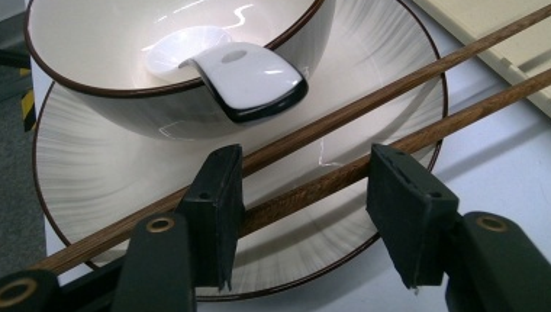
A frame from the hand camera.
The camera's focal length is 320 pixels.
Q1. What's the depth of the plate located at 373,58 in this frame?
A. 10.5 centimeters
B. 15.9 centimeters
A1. B. 15.9 centimeters

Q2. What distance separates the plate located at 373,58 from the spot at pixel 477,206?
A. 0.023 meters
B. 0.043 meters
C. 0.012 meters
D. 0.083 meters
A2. D. 0.083 meters

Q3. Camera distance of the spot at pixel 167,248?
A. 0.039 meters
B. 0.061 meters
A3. B. 0.061 meters

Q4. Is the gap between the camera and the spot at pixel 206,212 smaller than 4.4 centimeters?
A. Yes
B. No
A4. B. No

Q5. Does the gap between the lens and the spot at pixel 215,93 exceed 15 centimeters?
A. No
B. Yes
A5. A. No

